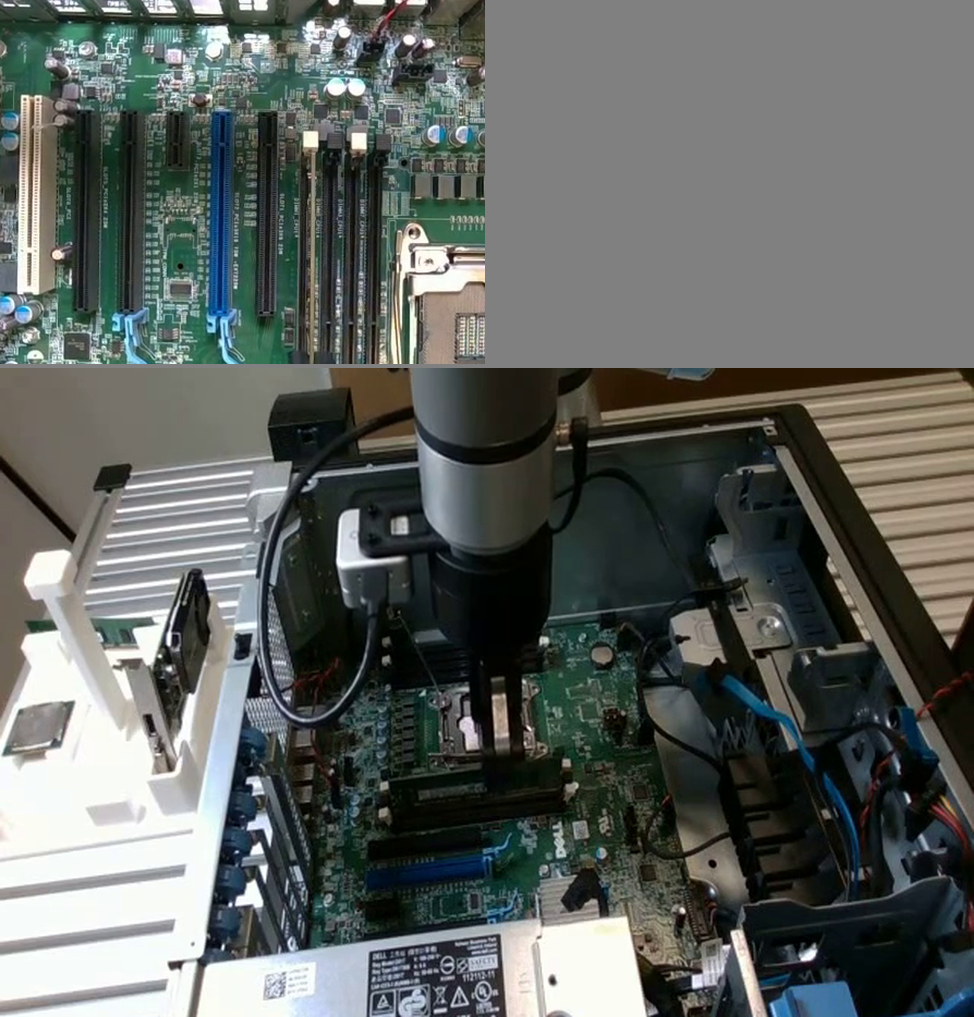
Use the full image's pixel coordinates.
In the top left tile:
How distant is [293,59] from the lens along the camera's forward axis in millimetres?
203

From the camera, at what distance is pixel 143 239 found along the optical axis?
20.2 cm

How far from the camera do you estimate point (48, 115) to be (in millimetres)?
197

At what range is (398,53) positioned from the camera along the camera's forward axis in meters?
0.196

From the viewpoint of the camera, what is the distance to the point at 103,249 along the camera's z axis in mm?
203

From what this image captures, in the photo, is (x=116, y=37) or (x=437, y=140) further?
(x=116, y=37)

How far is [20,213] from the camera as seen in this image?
0.193 m

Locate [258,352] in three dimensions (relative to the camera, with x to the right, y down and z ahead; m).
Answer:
(0.008, 0.079, 0.195)

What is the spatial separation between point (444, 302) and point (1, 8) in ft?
0.784

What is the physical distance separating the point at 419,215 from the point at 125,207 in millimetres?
136

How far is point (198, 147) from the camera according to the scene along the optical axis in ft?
0.667

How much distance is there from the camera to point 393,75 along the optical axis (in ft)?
0.642

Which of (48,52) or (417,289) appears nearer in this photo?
(417,289)

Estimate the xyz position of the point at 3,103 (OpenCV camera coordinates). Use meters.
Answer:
(-0.111, -0.036, 0.210)

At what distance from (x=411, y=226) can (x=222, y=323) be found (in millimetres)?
97

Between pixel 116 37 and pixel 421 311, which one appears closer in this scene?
pixel 421 311

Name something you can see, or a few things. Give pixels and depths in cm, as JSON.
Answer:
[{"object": "metal-framed processor socket", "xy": [476, 318], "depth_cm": 18.6}, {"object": "bank", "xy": [351, 254], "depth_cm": 19.3}]

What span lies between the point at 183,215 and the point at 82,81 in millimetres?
79
